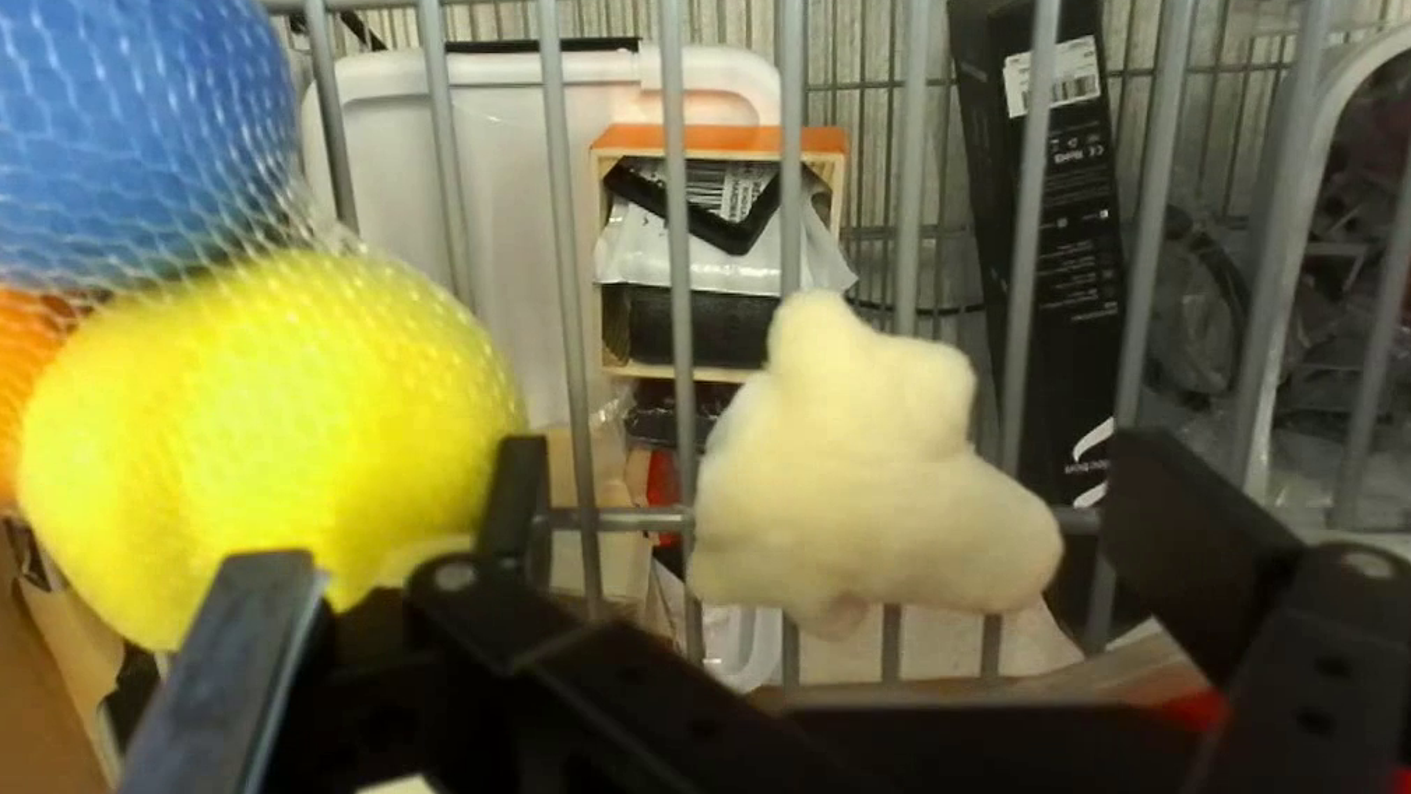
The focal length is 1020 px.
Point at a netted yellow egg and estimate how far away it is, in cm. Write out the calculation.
Pixel: (278, 401)
Edge pixels: (22, 512), (508, 372)
Size in the image = √((508 - 22)² + (512 - 372)²) = 506 px
Actual size ≈ 7.8 cm
Depth = focal length × actual size / size in the image = 1020 × 7.8 / 506 = 15.7 cm
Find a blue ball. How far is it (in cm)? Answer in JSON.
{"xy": [24, 91], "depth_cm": 12.7}
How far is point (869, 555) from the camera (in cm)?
17.1
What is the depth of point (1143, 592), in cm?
15.0
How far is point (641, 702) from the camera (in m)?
0.087
